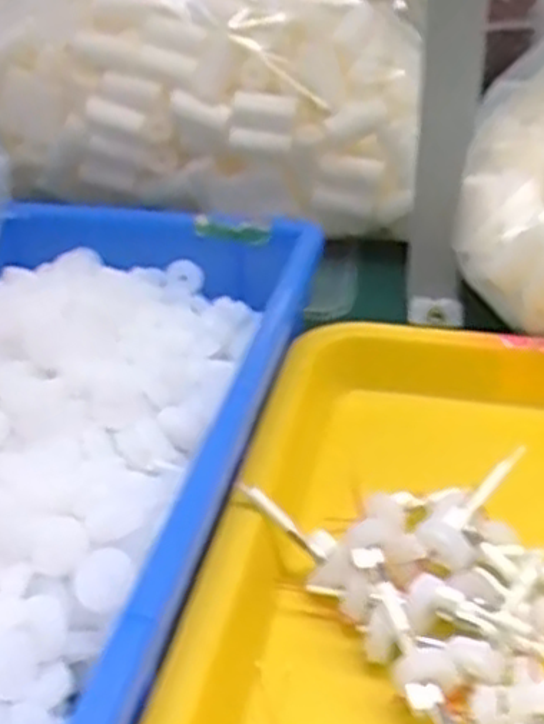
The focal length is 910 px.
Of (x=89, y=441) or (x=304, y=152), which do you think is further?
(x=304, y=152)

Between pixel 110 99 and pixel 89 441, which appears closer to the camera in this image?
pixel 89 441

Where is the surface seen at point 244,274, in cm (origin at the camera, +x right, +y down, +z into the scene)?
(-1.6, -5.1, 52.8)

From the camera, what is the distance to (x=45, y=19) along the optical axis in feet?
1.901

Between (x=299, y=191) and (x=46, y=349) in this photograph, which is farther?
(x=299, y=191)

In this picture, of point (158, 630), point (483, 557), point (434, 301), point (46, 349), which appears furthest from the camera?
point (434, 301)

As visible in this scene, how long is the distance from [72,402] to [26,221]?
0.202 metres

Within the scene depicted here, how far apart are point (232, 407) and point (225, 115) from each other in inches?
10.82

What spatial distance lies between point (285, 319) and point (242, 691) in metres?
0.187

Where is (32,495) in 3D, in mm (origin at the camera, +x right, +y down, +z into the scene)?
(-88, 49, 333)

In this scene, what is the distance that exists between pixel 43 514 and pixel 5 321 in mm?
118

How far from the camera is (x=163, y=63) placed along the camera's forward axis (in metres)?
0.561

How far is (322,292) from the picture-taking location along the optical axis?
1.848ft

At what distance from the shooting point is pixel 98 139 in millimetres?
597

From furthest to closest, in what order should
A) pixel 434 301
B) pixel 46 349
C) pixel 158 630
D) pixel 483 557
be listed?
1. pixel 434 301
2. pixel 46 349
3. pixel 483 557
4. pixel 158 630

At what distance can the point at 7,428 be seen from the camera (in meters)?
0.373

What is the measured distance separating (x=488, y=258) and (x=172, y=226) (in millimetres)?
179

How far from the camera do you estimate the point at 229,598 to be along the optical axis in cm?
31.8

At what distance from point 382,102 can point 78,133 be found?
19.9 cm

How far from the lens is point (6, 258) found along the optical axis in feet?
1.605

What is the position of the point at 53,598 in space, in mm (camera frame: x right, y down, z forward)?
(-74, 80, 307)

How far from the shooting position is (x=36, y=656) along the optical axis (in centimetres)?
29.2

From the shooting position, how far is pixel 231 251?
530 mm
